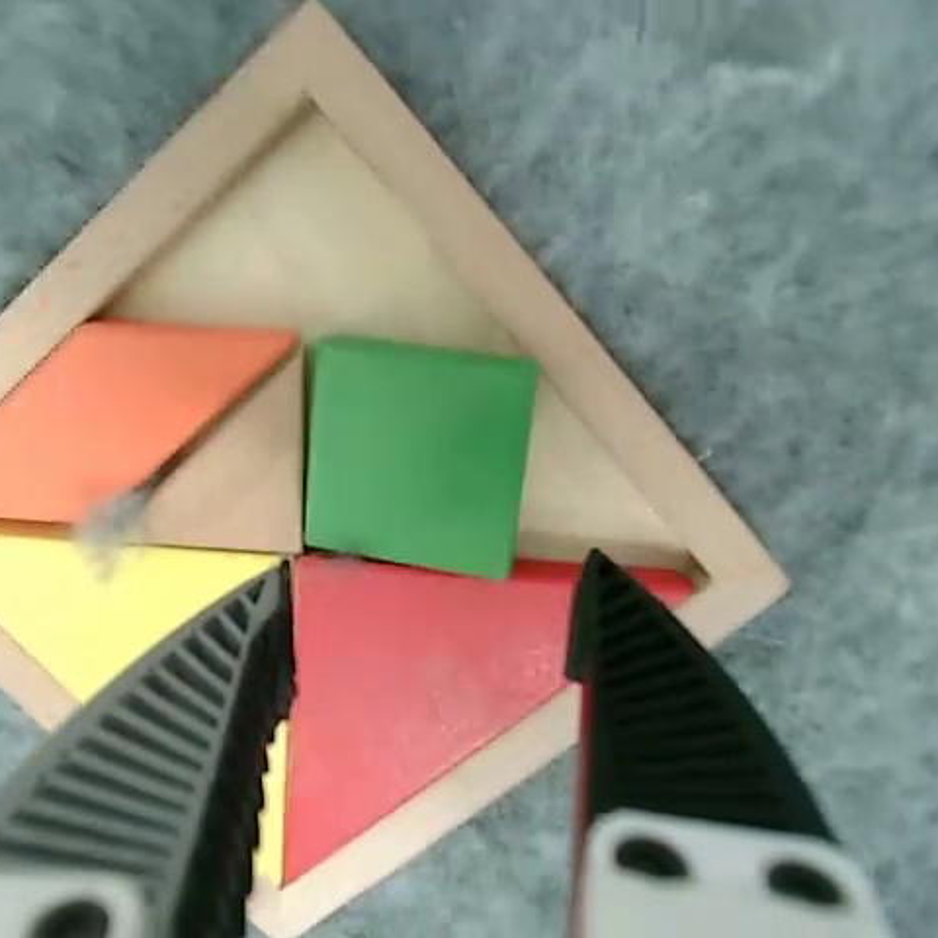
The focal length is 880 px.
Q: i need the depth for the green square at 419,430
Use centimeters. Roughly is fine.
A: Approx. 15 cm
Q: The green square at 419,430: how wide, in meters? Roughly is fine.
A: Approx. 0.04 m
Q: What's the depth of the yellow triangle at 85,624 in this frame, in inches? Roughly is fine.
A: Approx. 6 in
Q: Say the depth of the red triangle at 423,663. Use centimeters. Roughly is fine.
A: Approx. 16 cm
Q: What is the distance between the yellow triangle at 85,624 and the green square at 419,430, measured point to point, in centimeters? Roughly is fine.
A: Approx. 7 cm
